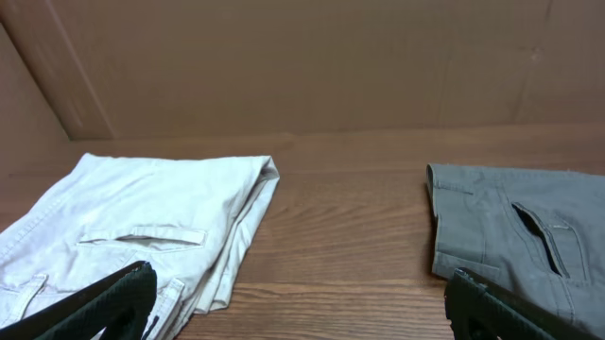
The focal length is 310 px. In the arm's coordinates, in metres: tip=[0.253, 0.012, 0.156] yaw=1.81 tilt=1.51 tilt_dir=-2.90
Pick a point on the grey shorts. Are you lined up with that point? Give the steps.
Grey shorts: at (520, 216)
Where the gripper would land if lowered straight down: below the picture
Error right in the picture ≈ 0.217 m
Error up in the picture ≈ 0.183 m
Picture right, in the arm's axes = (cos(yaw), sin(yaw)) = (cos(1.81), sin(1.81)) = (-0.237, 0.972)
Picture up, in the arm's axes = (-sin(yaw), cos(yaw)) = (-0.972, -0.237)
Move = error right × picture right + error up × picture up = 0.217 × (-0.237, 0.972) + 0.183 × (-0.972, -0.237) = (-0.229, 0.168) m
Goal = tip + move = (0.253, 0.012) + (-0.229, 0.168) = (0.024, 0.180) m
Distance to move = √((-0.229)² + 0.168²) = 0.284 m
Lined up (within 0.02 m)? 0.284 ≥ 0.02, so no
